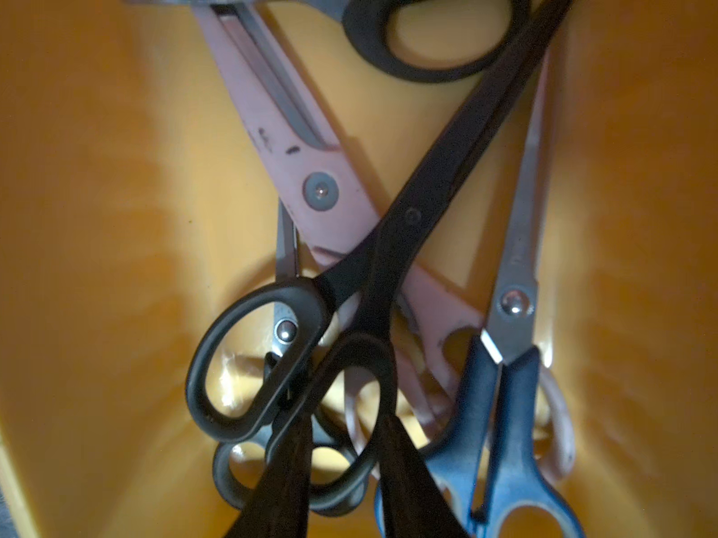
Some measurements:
* **the point at 6,215 or the point at 157,349 farther away:** The point at 157,349.
* **Distance (the point at 399,41, the point at 546,35):** 1.6 in.
* **camera range to the point at 478,155:** 3.7 in.
* **sensor-to-point at 317,124 distance:** 3.9 in.
